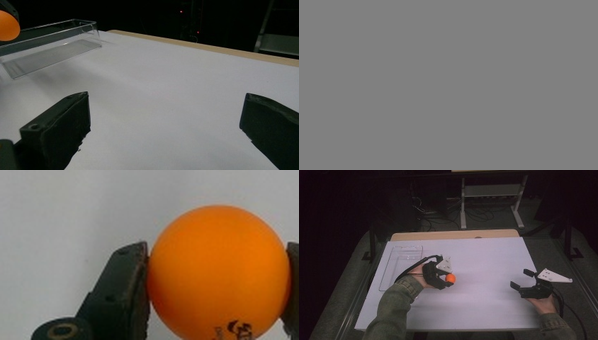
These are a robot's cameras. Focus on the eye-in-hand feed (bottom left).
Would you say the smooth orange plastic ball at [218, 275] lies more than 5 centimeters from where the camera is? yes
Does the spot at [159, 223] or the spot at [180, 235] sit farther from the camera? spot at [159, 223]
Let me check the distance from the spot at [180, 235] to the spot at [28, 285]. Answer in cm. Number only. 22
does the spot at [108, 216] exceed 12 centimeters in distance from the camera yes
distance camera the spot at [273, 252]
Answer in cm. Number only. 8
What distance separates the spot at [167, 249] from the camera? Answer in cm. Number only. 8
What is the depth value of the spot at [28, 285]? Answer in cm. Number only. 27
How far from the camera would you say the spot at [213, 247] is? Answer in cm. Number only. 8
